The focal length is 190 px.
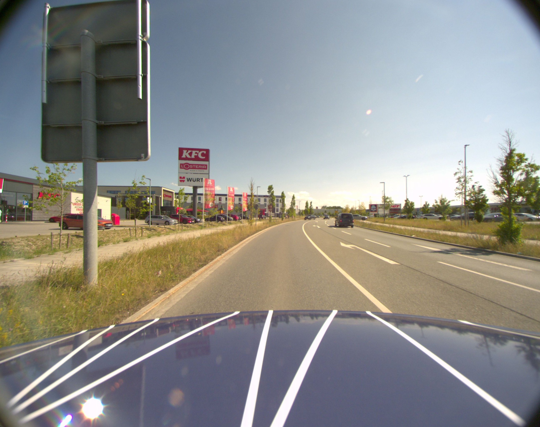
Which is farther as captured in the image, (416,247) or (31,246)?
(31,246)

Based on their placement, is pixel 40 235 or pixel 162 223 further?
pixel 162 223

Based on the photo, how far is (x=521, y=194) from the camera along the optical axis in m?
8.36

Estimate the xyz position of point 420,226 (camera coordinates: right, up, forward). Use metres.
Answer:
(17.75, -1.26, 22.44)

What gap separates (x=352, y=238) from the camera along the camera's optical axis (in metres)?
13.4

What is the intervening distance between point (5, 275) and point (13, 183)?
115ft

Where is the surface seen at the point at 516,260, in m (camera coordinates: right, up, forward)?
(9.30, -1.70, 7.17)

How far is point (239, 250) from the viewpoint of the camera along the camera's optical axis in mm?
9157

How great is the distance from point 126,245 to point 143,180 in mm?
8045

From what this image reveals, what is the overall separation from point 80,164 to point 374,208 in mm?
61239

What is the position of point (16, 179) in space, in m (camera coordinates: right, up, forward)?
(-34.39, 4.91, 25.63)

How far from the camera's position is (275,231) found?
19231mm

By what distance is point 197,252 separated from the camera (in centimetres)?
712

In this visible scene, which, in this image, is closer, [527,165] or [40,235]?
[527,165]

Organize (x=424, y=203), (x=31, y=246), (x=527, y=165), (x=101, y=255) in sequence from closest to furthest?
(x=101, y=255), (x=527, y=165), (x=31, y=246), (x=424, y=203)

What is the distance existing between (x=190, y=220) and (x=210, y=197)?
29.0 feet

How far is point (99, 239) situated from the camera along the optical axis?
15403 mm

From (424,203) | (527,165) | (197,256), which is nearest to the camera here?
(197,256)

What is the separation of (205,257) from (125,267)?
7.62 feet

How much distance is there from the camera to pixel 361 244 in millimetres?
10645

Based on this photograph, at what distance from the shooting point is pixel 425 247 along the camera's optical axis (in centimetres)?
982

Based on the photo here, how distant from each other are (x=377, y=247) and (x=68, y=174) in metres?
17.3

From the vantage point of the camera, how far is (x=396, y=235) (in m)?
15.3
